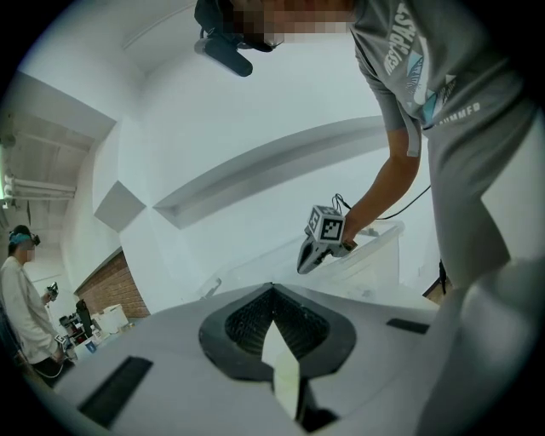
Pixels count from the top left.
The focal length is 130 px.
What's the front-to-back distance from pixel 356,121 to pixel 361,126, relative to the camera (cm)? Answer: Approximately 7.8 cm
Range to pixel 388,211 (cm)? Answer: Approximately 63.3 cm
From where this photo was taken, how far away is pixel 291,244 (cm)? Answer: Approximately 67.5 cm
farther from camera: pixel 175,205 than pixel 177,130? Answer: Yes
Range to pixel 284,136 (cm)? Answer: Approximately 49.5 cm
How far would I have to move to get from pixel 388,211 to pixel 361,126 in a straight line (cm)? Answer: Approximately 55.1 cm
